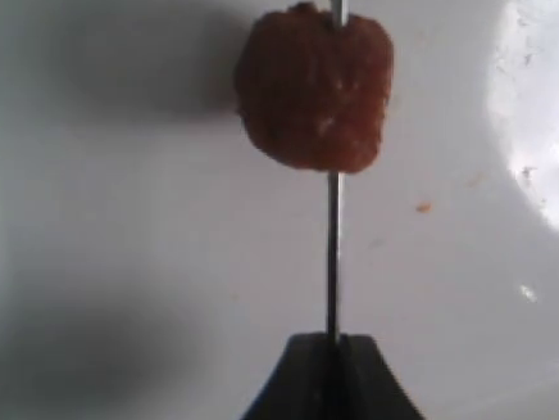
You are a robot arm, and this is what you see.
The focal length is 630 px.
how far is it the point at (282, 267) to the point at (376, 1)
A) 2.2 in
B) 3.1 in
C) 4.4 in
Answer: A
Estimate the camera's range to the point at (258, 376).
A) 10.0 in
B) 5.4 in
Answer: B
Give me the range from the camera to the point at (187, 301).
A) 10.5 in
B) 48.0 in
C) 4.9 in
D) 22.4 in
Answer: C
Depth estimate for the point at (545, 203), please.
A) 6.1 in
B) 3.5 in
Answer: A
